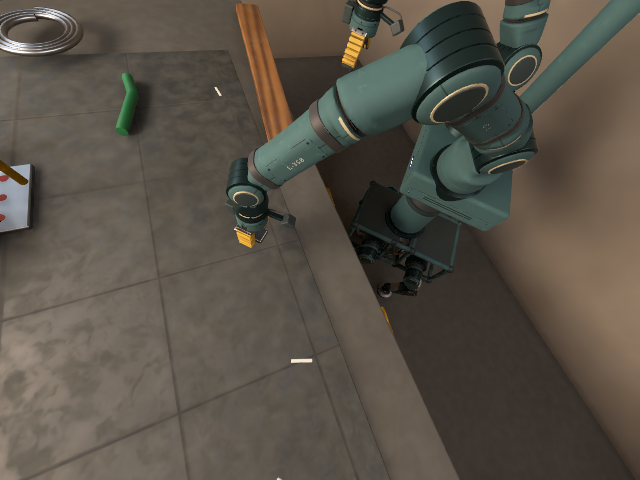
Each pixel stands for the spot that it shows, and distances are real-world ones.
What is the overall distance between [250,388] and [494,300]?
67.08 inches

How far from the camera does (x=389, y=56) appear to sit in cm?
28.2

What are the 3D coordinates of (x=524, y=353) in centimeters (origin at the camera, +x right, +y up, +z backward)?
(124.7, -69.2, -152.9)

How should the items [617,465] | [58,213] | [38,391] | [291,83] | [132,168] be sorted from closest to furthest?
1. [38,391]
2. [58,213]
3. [132,168]
4. [617,465]
5. [291,83]

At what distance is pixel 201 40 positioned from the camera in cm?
103.6

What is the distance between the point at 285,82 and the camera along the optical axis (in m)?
2.217

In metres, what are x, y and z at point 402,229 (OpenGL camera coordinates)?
(0.366, 0.047, -1.112)

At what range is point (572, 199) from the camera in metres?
1.275

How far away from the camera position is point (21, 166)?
65.8 cm

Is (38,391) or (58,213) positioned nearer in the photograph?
(38,391)

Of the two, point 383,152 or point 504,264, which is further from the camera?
point 383,152

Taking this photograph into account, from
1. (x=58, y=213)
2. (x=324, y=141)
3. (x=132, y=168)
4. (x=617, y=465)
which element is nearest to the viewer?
(x=324, y=141)

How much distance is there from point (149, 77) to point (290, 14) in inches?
70.44

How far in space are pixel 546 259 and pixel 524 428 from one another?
932 millimetres

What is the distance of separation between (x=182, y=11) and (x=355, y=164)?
1.290 metres

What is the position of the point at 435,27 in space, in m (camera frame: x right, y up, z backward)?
(0.120, 0.220, -0.260)

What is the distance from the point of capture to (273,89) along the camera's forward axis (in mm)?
937

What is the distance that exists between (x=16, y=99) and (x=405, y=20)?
2326 mm

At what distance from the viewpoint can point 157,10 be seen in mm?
1071

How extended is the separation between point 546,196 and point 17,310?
2103 mm

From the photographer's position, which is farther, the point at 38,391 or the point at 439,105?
the point at 38,391

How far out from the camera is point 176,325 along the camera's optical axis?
0.577 metres

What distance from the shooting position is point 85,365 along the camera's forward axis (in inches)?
20.37
